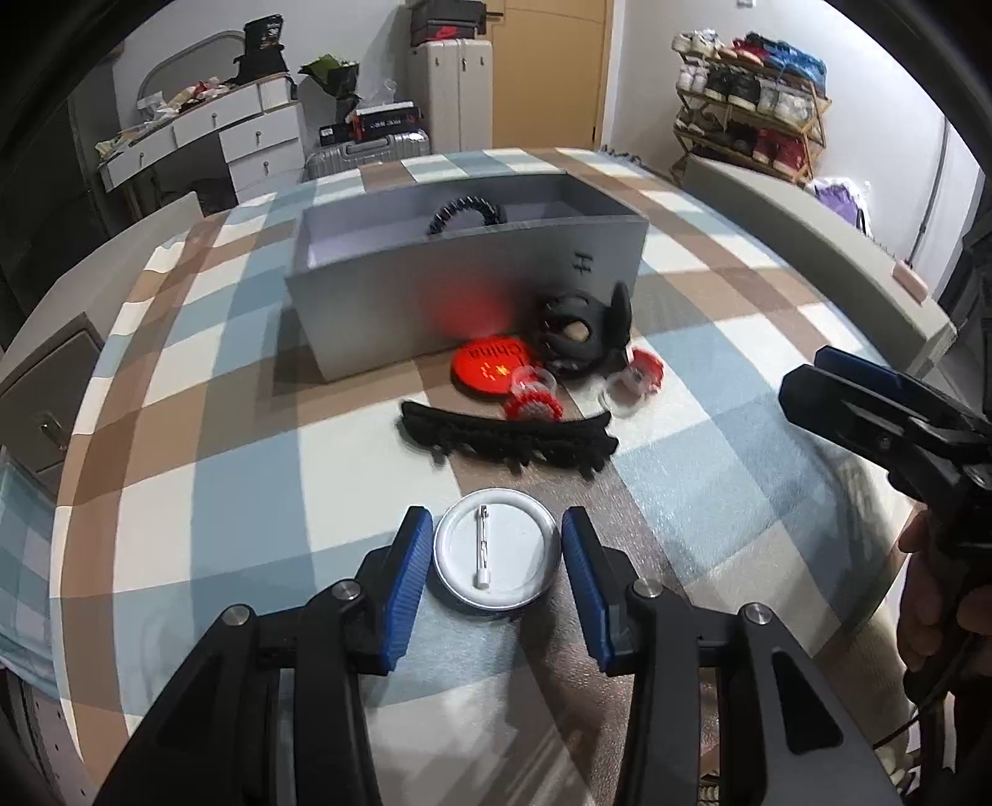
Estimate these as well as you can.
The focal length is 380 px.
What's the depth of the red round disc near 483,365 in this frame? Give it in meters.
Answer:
0.179 meters
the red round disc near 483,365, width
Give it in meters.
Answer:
0.033 meters
